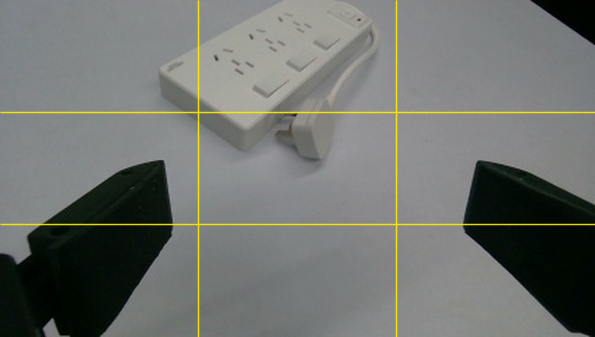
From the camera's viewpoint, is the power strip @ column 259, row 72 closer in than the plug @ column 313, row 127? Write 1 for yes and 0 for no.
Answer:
0
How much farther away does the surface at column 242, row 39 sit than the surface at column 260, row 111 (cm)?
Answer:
Approximately 4.3 cm.
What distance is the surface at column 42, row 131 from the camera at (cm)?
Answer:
Approximately 19.9 cm.
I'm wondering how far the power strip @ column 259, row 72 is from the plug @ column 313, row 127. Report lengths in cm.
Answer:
Approximately 7.3 cm.
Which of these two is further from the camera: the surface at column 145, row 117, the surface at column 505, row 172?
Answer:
The surface at column 145, row 117.
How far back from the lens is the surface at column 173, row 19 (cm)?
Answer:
Approximately 29.7 cm.
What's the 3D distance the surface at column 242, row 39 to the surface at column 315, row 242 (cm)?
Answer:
Approximately 18.0 cm.
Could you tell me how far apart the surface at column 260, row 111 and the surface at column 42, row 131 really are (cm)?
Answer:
Approximately 14.4 cm.
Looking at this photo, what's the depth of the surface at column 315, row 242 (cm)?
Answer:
Approximately 19.5 cm.
